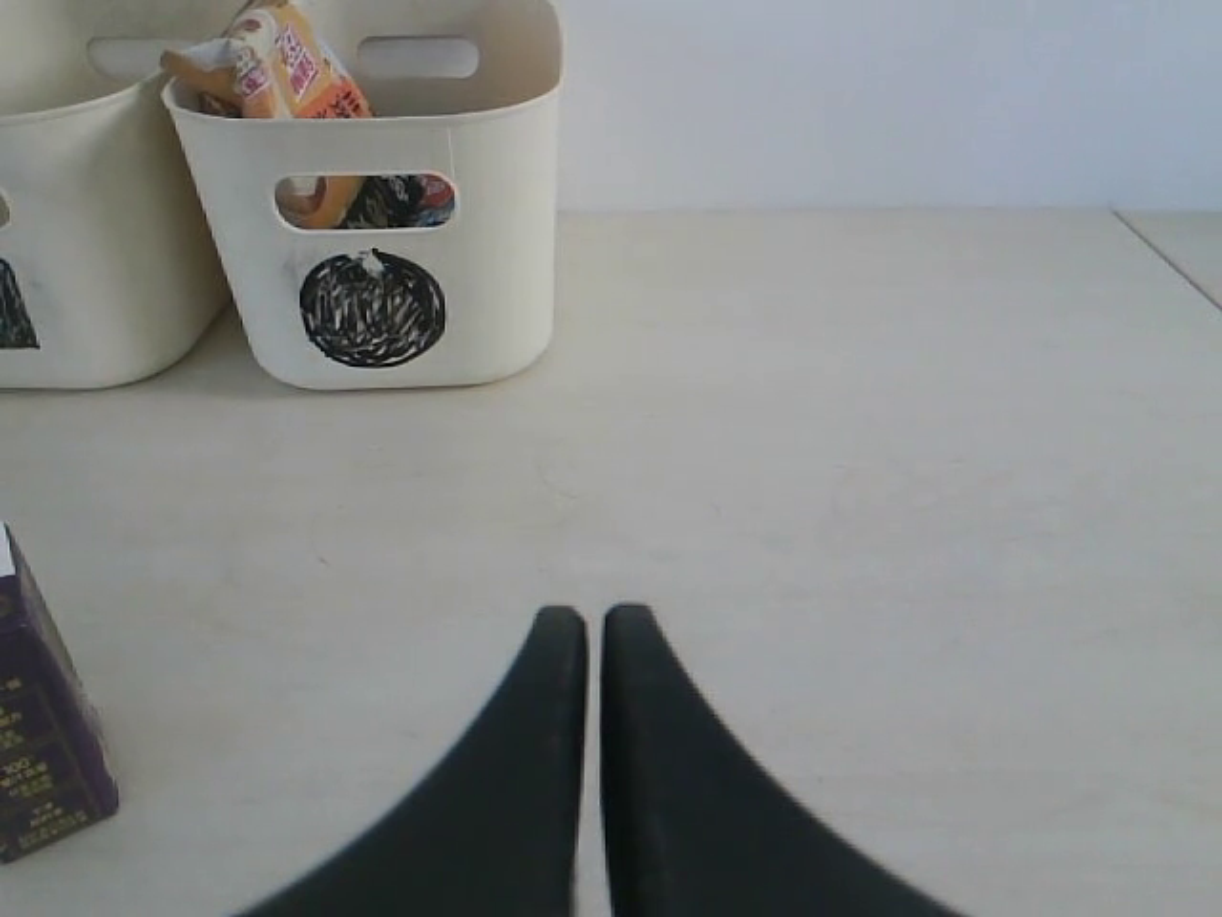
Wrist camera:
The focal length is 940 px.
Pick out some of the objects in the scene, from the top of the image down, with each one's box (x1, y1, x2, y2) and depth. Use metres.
1. white plastic basket: [164, 0, 563, 390], 0.398 m
2. white plastic basket: [0, 0, 227, 388], 0.447 m
3. orange snack bag: [162, 0, 372, 229], 0.439 m

